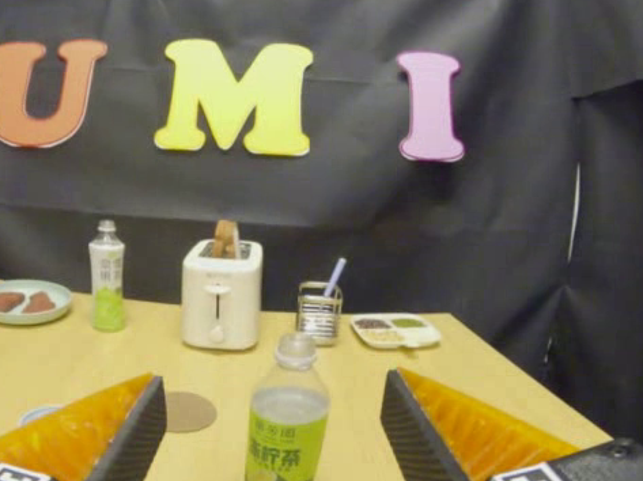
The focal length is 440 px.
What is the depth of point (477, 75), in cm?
94.2
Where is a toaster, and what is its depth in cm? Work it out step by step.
Position in the image: (220, 281)
Edge pixels: (183, 293), (260, 296)
Size in pixels = sqrt((260 - 183)**2 + (296 - 293)**2) = 77 px
Physical size ~ 12.0 cm
Depth = focal length * physical size / size in pixels = 440 * 12.0 / 77 = 68.6 cm
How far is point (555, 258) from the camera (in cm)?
93.5
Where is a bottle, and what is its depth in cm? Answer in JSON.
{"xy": [287, 404], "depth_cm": 26.6}
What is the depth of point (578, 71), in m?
0.90
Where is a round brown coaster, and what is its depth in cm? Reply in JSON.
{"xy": [190, 411], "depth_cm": 44.9}
